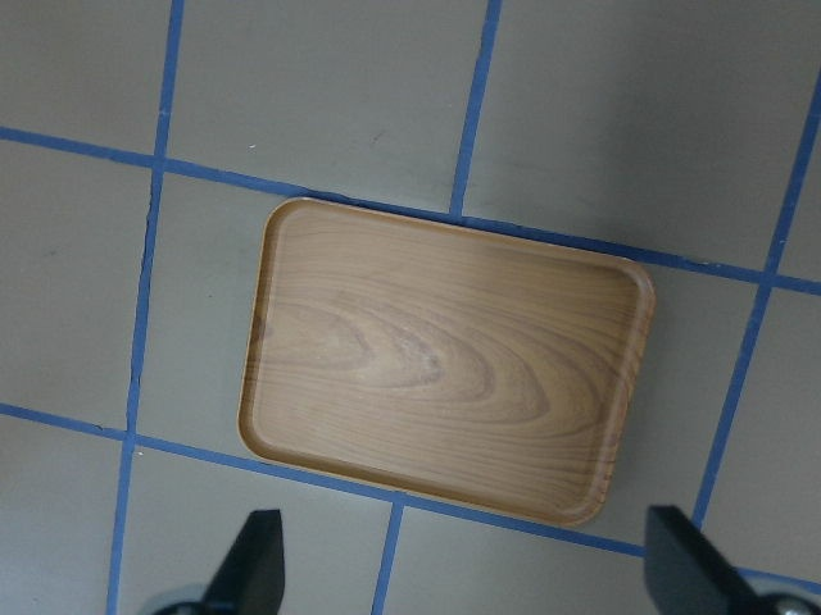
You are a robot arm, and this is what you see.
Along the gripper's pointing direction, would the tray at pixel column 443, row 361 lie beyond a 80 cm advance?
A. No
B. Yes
A

